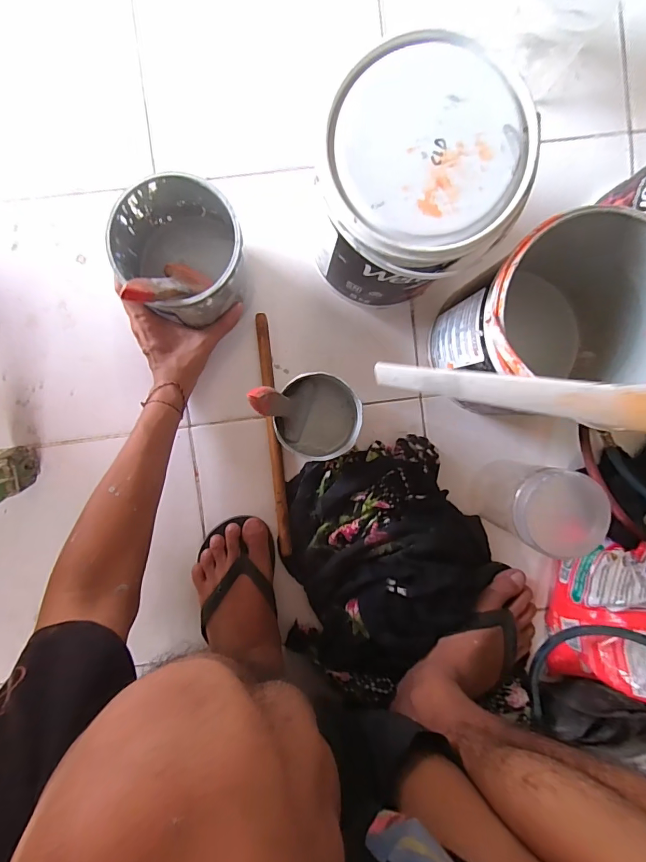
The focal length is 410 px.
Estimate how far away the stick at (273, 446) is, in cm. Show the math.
Edges: (260, 313), (286, 554)
True span ≈ 31.2 cm
Span in pixels = √((286 - 260)² + (554 - 313)²) = 242 px
Depth = focal length × true span / span in pixels = 410 × 31.2 / 242 = 52.9 cm
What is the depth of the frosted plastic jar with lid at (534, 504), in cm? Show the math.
Edges: (474, 495), (610, 524)
True span ≈ 15.9 cm
Span in pixels = √((610 - 474)² + (524 - 495)²) = 139 px
Depth = focal length × true span / span in pixels = 410 × 15.9 / 139 = 46.9 cm
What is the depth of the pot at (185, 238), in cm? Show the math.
Edges: (176, 172), (176, 322)
True span ≈ 15.7 cm
Span in pixels = 322 - 172 = 150 px
Depth = focal length × true span / span in pixels = 410 × 15.7 / 150 = 42.9 cm
